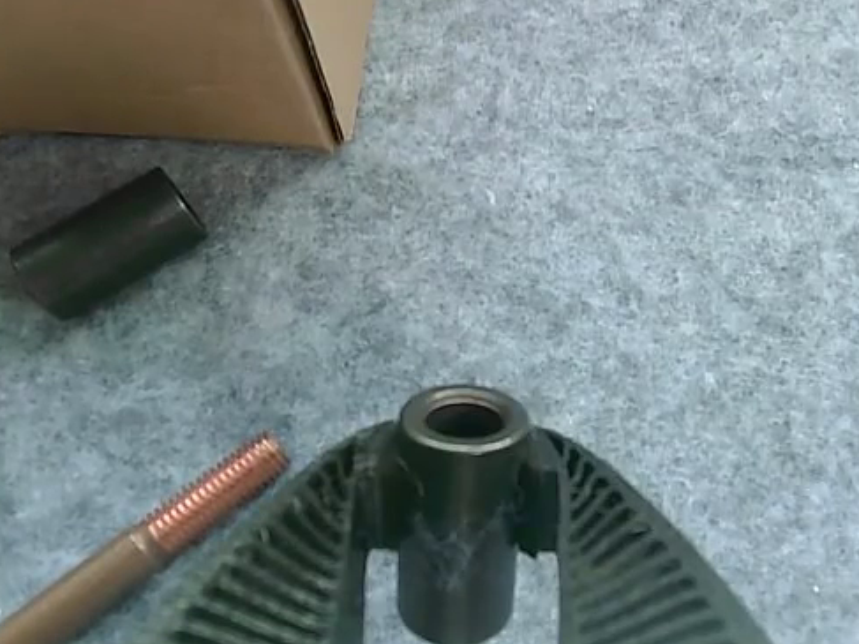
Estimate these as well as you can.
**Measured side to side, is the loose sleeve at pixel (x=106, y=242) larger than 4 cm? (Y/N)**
N

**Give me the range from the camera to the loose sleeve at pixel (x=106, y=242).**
About 16.2 cm

